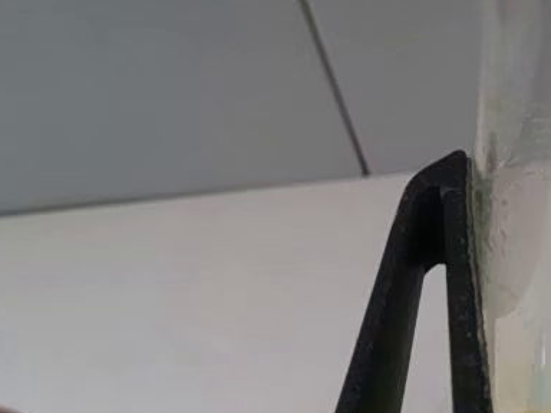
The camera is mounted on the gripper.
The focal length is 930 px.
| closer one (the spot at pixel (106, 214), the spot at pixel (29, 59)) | the spot at pixel (29, 59) |
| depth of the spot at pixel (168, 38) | 39.3 centimeters |
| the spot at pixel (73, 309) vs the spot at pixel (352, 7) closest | the spot at pixel (352, 7) |
